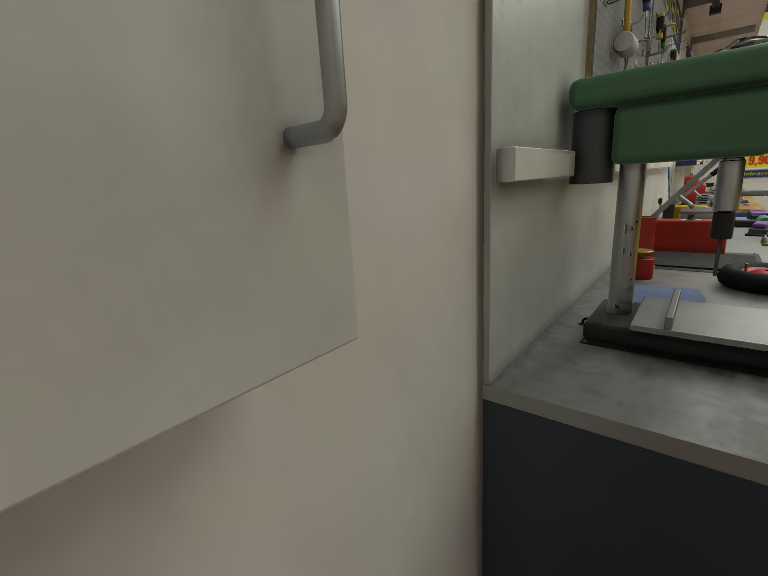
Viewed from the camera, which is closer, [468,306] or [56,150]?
[56,150]

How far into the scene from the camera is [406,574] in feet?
2.255

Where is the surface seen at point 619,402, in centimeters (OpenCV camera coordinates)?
(42.9, 20.9, 72.6)

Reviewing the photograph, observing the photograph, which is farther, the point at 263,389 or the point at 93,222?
the point at 263,389

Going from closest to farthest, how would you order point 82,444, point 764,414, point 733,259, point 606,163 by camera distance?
point 82,444
point 764,414
point 606,163
point 733,259

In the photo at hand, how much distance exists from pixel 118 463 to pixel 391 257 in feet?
1.216

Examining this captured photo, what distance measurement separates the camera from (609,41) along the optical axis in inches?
46.20

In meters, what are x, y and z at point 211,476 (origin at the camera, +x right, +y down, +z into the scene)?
(-0.162, 0.177, 0.374)

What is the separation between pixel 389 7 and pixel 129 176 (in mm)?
454

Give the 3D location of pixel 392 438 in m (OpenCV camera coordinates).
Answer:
(0.013, 0.229, 0.605)

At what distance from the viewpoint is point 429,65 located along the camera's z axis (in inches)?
22.41

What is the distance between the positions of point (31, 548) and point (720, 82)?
117.3 centimetres

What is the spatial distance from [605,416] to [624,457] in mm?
73

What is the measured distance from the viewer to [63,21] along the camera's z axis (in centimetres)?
14.6

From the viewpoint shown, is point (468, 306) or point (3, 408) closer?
point (3, 408)

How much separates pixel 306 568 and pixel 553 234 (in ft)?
2.978

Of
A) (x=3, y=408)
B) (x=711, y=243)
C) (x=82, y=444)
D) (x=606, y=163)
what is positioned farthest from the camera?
(x=711, y=243)

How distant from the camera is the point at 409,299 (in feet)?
1.961

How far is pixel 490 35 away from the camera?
653mm

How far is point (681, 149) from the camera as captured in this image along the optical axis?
837 mm

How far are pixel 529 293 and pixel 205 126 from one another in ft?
2.858

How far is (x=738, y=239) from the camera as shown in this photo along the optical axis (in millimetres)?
2171

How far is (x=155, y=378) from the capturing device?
18.6cm
